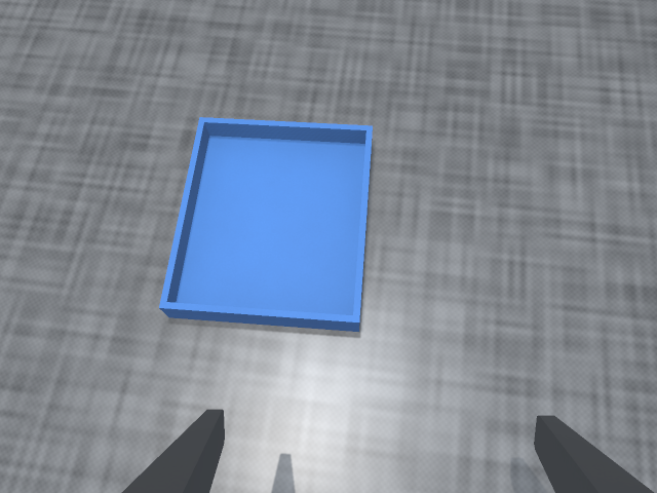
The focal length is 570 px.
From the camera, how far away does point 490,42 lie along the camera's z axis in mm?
291

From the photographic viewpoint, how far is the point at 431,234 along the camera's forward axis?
9.82 inches

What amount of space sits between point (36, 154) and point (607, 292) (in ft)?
0.877

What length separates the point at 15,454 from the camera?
219 millimetres

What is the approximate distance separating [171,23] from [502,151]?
18.6 cm

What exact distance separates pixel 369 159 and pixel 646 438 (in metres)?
0.154

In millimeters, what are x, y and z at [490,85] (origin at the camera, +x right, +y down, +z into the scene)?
(80, -79, 280)

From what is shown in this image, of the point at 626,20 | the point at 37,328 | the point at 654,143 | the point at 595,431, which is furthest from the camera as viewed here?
the point at 626,20

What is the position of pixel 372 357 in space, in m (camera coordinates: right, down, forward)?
(0.018, 0.045, 0.229)

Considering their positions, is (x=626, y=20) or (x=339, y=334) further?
(x=626, y=20)

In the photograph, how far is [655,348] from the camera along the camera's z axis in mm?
226

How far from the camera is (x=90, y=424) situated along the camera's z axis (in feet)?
0.730

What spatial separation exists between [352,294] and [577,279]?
0.095 meters

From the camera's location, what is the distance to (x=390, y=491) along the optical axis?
0.685 ft

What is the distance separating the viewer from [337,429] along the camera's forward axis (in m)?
0.218

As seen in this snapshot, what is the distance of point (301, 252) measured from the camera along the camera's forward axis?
0.804ft

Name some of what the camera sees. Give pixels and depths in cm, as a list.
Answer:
- tray [272, 225]: 25.1 cm

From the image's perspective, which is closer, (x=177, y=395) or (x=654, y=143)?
(x=177, y=395)
